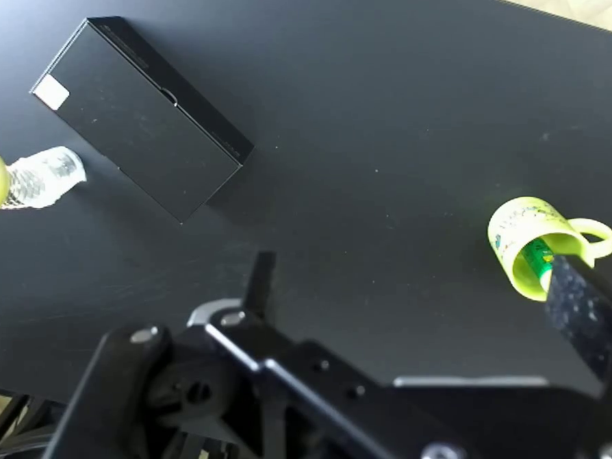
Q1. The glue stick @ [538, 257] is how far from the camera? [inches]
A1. I'd say 21.9 in.

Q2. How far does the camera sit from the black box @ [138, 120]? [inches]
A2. The camera is 20.0 in from the black box @ [138, 120].

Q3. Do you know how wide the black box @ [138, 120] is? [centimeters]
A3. Looks like 11.8 cm.

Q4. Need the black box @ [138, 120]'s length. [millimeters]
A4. I'd say 200 mm.

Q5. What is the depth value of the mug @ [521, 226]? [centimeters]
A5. It's roughly 54.0 cm from the lens.

